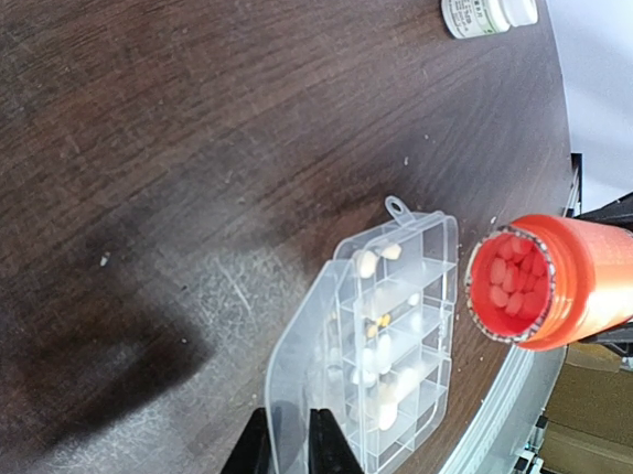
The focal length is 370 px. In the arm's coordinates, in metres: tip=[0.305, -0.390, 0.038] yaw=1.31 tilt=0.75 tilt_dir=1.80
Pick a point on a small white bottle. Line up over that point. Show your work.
Small white bottle: pixel (484, 9)
Where the gripper would land: (237, 384)
Offset right in the image ≈ 0.124 m
Offset up in the image ≈ 0.164 m
Image right, in the arm's axes = (cos(yaw), sin(yaw)) = (cos(1.31), sin(1.31)) = (0.258, 0.966)
Image up, in the arm's axes = (-sin(yaw), cos(yaw)) = (-0.966, 0.258)
Move = offset right * image right + offset up * image up = 0.124 * (0.258, 0.966) + 0.164 * (-0.966, 0.258) = (-0.126, 0.162) m
Target = tip + move = (0.305, -0.390) + (-0.126, 0.162) = (0.179, -0.228) m
Distance to move = sqrt((-0.126)^2 + 0.162^2) = 0.205 m
Already lined up (within 0.02 m)? 0.205 >= 0.02, so no
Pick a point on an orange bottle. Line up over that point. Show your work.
Orange bottle: pixel (550, 277)
Where the gripper would land: (237, 384)
Offset right in the image ≈ 0.066 m
Offset up in the image ≈ 0.039 m
Image right, in the arm's axes = (cos(yaw), sin(yaw)) = (cos(1.31), sin(1.31)) = (0.258, 0.966)
Image up, in the arm's axes = (-sin(yaw), cos(yaw)) = (-0.966, 0.258)
Move = offset right * image right + offset up * image up = 0.066 * (0.258, 0.966) + 0.039 * (-0.966, 0.258) = (-0.021, 0.074) m
Target = tip + move = (0.305, -0.390) + (-0.021, 0.074) = (0.284, -0.316) m
Distance to move = sqrt((-0.021)^2 + 0.074^2) = 0.077 m
Already lined up (within 0.02 m)? 0.077 >= 0.02, so no
